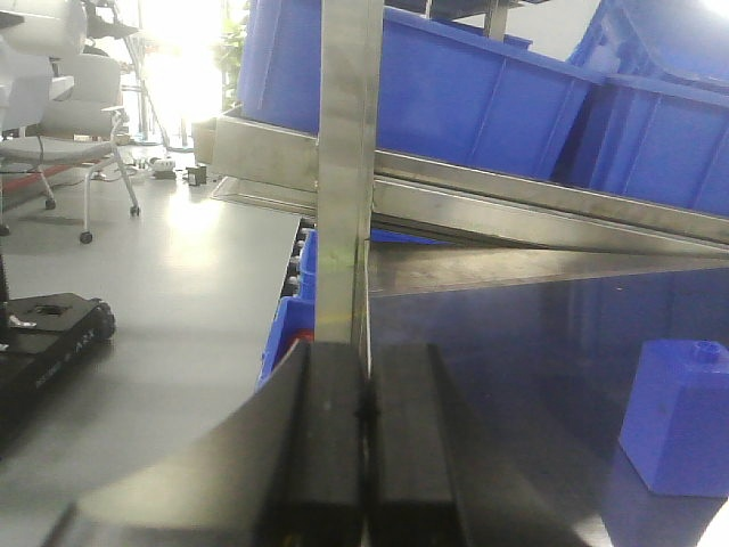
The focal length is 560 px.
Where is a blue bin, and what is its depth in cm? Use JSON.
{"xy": [652, 143], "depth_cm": 70.8}
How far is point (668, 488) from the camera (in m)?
0.30
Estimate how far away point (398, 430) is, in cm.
8.4
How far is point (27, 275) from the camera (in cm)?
224.7
